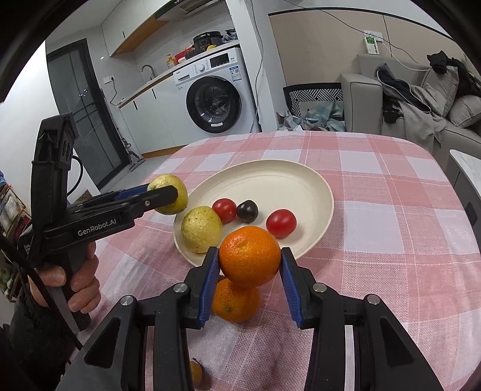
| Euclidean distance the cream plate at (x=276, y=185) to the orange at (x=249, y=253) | 173 mm |
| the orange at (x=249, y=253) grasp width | 38 mm |
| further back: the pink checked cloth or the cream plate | The cream plate |
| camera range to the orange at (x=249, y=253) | 105 mm |
